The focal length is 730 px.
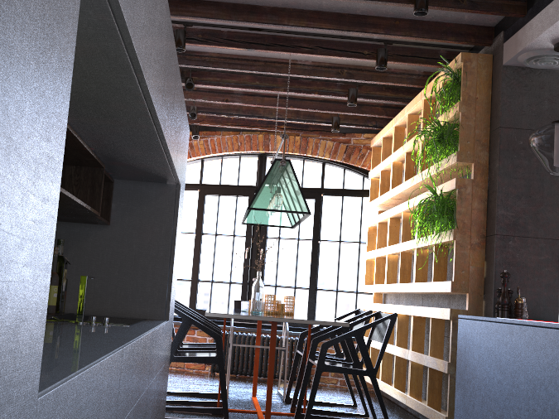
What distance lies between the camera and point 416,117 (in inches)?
243

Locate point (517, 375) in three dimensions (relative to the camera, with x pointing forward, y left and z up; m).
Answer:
(3.55, -1.13, -0.79)

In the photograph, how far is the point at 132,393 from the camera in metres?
2.30

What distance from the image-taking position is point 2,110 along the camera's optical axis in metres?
0.75

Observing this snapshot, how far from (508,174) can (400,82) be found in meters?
1.56

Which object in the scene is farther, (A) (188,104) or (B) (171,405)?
(A) (188,104)

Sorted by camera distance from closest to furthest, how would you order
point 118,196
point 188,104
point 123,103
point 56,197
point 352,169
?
1. point 56,197
2. point 123,103
3. point 118,196
4. point 188,104
5. point 352,169

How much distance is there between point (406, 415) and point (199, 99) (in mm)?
3292

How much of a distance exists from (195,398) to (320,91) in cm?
277

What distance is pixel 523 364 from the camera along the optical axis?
3.48 m

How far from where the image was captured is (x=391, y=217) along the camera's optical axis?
6520 millimetres

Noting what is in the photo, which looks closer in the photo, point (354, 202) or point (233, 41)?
point (233, 41)

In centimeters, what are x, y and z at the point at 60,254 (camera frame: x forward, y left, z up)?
(364, 110, -23)

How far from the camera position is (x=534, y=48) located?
4337 mm

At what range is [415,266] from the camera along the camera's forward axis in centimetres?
556

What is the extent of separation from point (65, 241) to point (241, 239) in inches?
1627

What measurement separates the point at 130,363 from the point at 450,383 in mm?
2898

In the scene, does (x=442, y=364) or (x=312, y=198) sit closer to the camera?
(x=442, y=364)

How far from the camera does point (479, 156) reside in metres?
4.74

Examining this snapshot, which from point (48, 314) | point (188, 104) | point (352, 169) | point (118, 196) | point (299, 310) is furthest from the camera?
point (299, 310)

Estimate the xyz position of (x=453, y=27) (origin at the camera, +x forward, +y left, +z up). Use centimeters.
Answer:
(485, -114, 119)

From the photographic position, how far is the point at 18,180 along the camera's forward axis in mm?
835

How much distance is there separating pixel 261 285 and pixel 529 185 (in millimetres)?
1945
